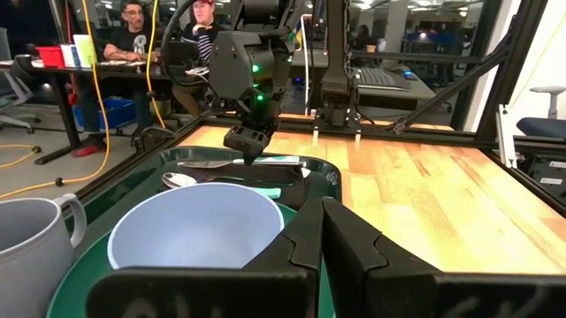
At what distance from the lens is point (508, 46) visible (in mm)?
609

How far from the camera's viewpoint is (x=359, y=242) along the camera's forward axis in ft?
0.227

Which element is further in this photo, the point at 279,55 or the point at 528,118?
the point at 528,118

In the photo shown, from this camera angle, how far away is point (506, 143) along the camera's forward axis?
65.1cm

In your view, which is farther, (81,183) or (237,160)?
(81,183)

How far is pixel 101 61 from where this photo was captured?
2.029 meters

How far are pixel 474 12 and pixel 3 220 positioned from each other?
4201mm

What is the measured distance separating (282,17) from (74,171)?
242.9 centimetres

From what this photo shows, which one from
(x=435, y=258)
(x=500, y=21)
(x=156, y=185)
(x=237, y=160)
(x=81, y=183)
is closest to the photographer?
(x=435, y=258)

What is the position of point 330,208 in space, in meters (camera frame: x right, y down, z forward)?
(0.014, 0.015, 0.093)

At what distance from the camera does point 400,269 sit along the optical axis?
0.056m

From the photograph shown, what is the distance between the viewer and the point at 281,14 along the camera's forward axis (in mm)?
387

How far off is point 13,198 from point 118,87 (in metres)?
1.059

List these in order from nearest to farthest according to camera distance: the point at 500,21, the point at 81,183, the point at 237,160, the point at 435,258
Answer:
the point at 435,258 < the point at 237,160 < the point at 81,183 < the point at 500,21

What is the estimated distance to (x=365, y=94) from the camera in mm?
1013

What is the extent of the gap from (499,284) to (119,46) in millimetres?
2793

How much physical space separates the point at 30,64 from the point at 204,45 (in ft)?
3.874

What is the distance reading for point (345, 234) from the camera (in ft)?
0.242

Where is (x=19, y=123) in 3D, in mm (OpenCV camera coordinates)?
(-2702, -394, 2882)

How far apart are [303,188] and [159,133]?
14.37 inches

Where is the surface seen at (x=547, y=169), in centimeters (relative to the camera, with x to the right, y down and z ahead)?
(65.8, 1.8, 71.1)

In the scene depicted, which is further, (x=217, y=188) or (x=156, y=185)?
(x=156, y=185)

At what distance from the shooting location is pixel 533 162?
710 millimetres
